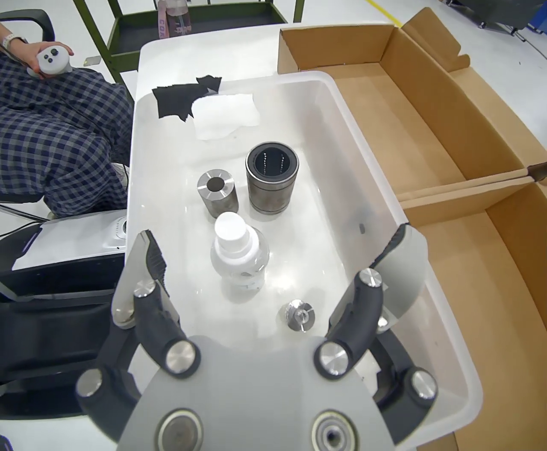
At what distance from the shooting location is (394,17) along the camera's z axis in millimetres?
1800

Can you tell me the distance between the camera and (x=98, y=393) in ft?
0.19

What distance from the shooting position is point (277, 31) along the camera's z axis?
425mm

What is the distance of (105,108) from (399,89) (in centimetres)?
65.2

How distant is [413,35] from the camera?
12.84 inches

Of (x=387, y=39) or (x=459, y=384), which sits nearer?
(x=459, y=384)

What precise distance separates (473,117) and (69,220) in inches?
32.69

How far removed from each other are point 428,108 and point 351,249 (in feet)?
0.92

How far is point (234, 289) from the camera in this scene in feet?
0.71

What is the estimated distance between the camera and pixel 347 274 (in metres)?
0.22

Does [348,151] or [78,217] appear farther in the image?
[78,217]

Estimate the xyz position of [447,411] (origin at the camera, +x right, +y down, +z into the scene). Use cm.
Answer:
(11.1, 11.7, 10.6)

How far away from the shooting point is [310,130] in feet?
0.84

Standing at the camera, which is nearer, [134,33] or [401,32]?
[401,32]

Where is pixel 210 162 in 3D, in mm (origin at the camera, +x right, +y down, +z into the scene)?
(-74, -75, 280)

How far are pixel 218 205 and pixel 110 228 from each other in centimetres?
42.9

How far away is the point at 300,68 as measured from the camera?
360mm
